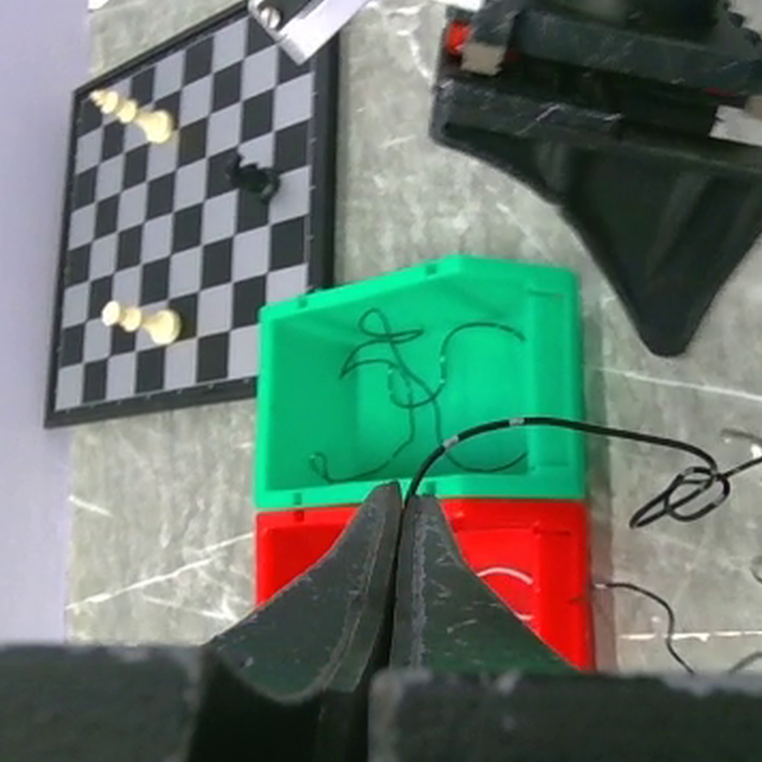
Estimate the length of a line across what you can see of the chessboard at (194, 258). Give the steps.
Actual size: about 31.1 cm
Edge pixels: (183, 405), (213, 21)
Size in the image = sqrt((213 - 183)^2 + (405 - 21)^2) = 385 px
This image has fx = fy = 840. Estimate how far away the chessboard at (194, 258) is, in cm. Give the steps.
Distance from the camera = focal length * actual size / size in the image = 840 * 31.1 / 385 = 67.9 cm
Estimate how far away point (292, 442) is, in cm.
49.2
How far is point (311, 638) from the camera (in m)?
0.08
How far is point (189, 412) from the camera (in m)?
0.64
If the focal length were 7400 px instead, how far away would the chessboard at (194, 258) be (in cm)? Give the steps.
Distance from the camera = focal length * actual size / size in the image = 7400 * 31.1 / 385 = 597.8 cm
